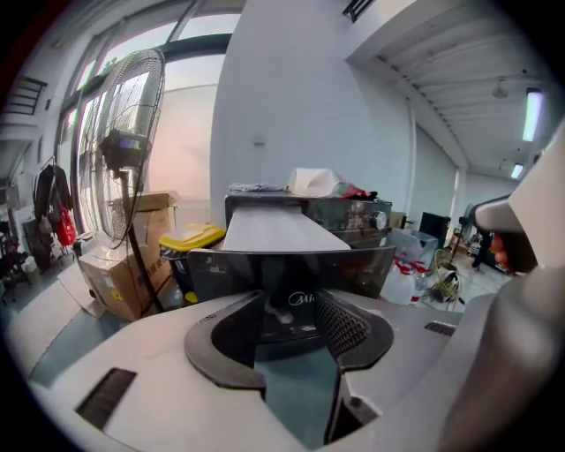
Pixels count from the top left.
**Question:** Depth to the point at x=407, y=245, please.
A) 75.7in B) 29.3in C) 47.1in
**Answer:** C)

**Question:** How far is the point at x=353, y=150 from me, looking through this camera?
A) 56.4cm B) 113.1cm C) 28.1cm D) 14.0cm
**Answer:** B)

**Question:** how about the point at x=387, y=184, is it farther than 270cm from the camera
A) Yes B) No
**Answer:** B)

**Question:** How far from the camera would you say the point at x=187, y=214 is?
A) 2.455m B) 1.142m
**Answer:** B)

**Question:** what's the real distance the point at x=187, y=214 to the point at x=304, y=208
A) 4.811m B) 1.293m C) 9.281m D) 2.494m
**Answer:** B)

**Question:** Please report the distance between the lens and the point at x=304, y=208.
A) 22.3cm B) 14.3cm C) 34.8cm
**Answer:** C)

